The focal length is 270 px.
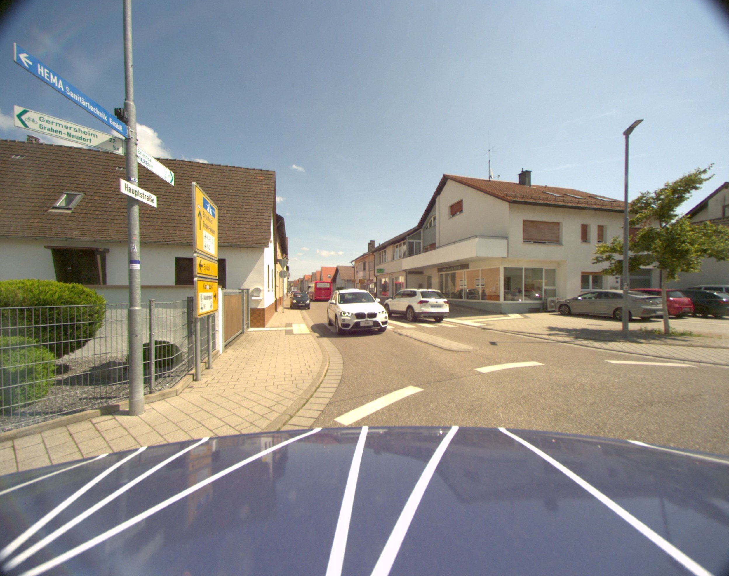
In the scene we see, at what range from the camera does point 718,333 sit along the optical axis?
953cm

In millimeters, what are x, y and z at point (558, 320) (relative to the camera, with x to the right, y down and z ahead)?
(9754, 1663, 13261)

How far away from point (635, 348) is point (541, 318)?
7.32 m

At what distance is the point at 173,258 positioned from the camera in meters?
10.3

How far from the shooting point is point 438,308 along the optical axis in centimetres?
1228

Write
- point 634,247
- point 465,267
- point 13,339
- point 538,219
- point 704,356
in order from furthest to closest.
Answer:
point 465,267 > point 538,219 > point 634,247 > point 704,356 > point 13,339

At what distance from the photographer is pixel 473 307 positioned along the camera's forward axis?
19209mm

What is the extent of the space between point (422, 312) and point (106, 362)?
410 inches

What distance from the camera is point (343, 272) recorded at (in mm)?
64118

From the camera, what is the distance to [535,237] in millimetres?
16592

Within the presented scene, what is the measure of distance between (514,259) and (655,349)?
9.47m

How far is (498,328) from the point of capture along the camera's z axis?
11.4 metres

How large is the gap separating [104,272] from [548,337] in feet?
52.5

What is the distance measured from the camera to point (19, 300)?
3986 mm

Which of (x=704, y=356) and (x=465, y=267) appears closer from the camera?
(x=704, y=356)

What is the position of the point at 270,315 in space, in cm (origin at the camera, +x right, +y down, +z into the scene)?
(-501, 149, 1416)

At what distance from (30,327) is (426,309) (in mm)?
11229

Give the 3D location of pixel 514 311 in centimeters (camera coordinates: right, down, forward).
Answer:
(951, 153, 1674)

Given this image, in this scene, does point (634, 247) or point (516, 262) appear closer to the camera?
point (634, 247)

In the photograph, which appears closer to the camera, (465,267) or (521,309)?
(521,309)

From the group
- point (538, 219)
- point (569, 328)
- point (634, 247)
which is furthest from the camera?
point (538, 219)

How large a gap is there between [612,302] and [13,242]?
24150 millimetres

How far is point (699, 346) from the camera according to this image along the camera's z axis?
726 cm
